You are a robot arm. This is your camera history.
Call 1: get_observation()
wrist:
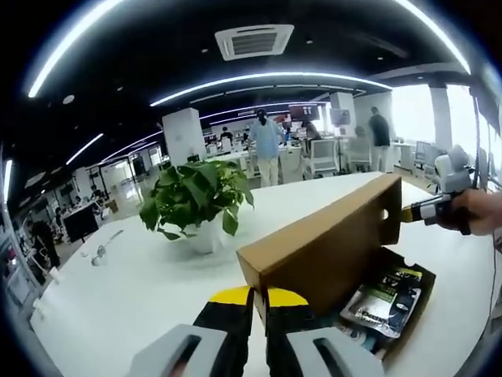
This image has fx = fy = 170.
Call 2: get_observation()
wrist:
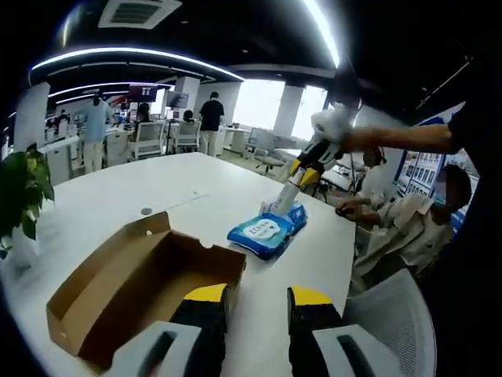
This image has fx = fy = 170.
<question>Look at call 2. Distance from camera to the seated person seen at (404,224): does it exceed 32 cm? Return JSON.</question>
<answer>{"estimate": true}</answer>
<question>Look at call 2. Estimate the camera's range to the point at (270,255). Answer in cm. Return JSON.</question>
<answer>{"estimate_cm": 39.3}</answer>
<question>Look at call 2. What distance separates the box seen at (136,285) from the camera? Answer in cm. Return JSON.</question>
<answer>{"estimate_cm": 19.1}</answer>
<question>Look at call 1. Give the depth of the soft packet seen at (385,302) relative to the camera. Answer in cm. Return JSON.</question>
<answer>{"estimate_cm": 17.0}</answer>
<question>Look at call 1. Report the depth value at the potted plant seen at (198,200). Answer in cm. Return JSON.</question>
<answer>{"estimate_cm": 38.5}</answer>
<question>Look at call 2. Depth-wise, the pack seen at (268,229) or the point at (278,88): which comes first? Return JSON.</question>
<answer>{"estimate": "pack seen at (268,229)"}</answer>
